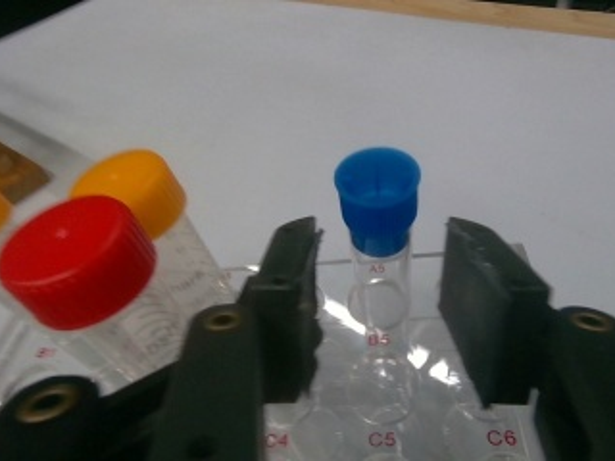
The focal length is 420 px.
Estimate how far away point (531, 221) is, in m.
0.216
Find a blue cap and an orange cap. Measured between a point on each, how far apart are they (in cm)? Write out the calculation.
Blue cap: at (377, 171), depth ≈ 6.7 cm
Orange cap: at (131, 177), depth ≈ 8.3 cm
Gap in the image plane ≈ 4.8 cm
Depth gap = 8.3 - 6.7 = 1.6 cm
Distance = sqrt(gap in the image plane^2 + depth gap^2) = sqrt(4.8^2 + 1.6^2) = 5.1 cm
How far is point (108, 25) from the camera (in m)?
0.528
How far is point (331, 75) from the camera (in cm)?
35.3
